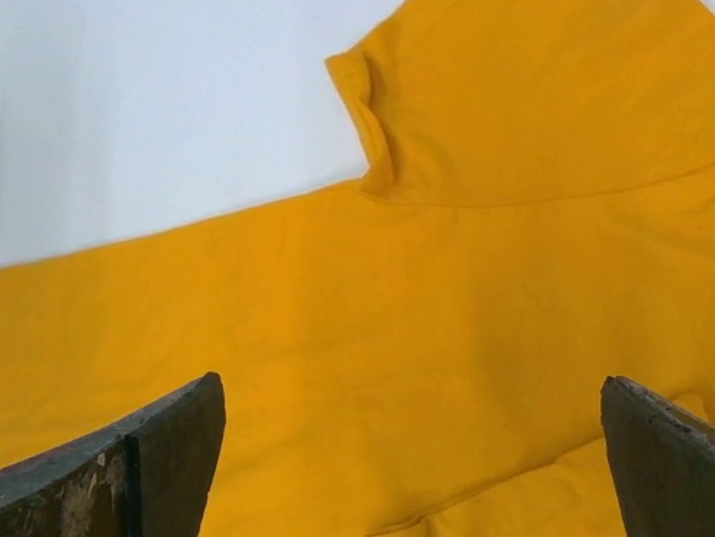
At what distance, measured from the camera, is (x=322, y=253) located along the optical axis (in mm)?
321

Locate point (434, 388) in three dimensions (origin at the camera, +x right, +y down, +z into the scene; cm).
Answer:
(3.5, 5.4, 27.9)

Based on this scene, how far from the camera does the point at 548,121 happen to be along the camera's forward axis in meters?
0.280

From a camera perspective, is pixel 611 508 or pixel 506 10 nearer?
pixel 611 508

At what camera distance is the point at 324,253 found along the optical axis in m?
0.320

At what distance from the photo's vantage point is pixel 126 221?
0.387 meters

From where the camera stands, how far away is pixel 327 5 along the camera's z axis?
1.158ft

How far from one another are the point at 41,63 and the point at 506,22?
1.060ft

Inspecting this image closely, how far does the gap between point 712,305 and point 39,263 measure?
1.252 feet

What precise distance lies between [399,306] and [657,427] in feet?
0.627

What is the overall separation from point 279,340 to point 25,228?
210mm

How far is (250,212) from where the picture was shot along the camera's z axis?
34.7 centimetres

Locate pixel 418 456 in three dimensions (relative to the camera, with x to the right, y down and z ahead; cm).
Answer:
(2.8, 8.4, 27.5)

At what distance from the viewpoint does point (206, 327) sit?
1.127 ft

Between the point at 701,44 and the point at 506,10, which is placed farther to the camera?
the point at 506,10

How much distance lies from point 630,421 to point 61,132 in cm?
41.0

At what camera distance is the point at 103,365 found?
371 millimetres

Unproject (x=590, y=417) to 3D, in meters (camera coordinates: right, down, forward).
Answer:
(0.096, 0.061, 0.245)

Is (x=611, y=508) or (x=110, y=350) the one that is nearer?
(x=611, y=508)

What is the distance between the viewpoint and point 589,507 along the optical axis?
0.779ft

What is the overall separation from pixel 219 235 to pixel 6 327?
0.165 meters

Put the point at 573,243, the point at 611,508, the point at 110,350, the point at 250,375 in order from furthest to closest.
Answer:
the point at 110,350, the point at 250,375, the point at 573,243, the point at 611,508

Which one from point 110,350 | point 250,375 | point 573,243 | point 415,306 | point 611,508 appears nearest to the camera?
point 611,508
